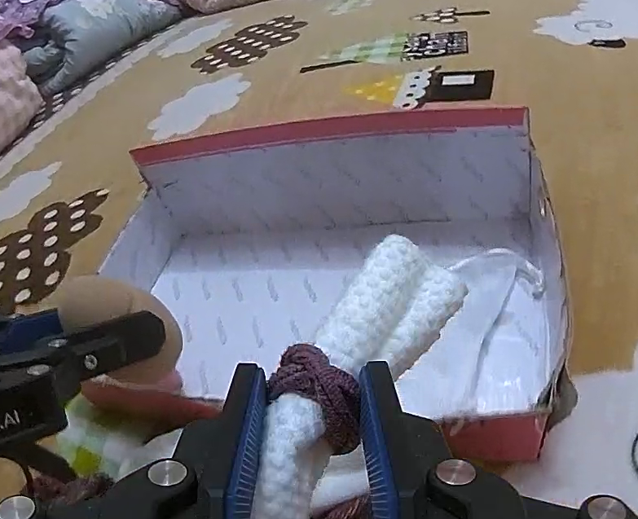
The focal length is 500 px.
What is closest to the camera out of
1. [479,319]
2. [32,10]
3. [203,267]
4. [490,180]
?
[479,319]

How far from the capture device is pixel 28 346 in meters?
0.185

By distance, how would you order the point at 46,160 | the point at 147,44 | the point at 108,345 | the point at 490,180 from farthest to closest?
the point at 147,44 → the point at 46,160 → the point at 490,180 → the point at 108,345

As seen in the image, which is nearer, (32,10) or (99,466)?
(99,466)

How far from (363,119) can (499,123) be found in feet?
0.257

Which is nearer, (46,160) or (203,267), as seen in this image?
(203,267)

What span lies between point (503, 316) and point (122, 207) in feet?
1.313

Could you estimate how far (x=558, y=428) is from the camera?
0.696 ft

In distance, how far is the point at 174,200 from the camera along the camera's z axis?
0.379 meters

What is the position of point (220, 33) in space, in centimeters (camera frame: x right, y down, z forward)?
(-21.5, -49.1, 100.2)

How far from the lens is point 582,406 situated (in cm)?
21.5

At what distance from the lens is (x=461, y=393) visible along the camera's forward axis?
0.233 m

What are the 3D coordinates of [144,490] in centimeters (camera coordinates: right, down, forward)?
(-2.8, 3.7, 7.1)

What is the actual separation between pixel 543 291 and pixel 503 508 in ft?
0.728

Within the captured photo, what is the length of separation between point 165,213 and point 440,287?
29.0 centimetres

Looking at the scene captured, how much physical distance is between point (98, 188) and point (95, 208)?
6.8 centimetres

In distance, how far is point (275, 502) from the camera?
3.97 inches

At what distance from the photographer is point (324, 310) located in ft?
1.008

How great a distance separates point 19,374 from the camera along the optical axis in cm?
12.3

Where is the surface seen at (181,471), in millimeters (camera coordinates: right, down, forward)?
(-23, 35, 76)

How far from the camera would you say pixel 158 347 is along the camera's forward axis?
19.2 cm

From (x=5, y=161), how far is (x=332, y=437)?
989 millimetres

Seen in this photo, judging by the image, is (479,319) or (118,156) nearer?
(479,319)
